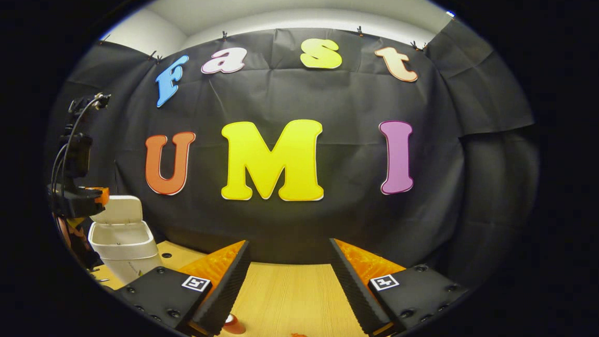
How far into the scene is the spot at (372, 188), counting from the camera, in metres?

0.575 m

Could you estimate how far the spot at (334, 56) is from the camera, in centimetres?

63.7 cm

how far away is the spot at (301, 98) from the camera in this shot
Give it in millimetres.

604 mm

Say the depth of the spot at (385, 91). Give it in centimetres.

59.7 cm

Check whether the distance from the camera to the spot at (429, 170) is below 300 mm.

No

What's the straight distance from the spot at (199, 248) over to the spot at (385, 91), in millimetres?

1204 mm

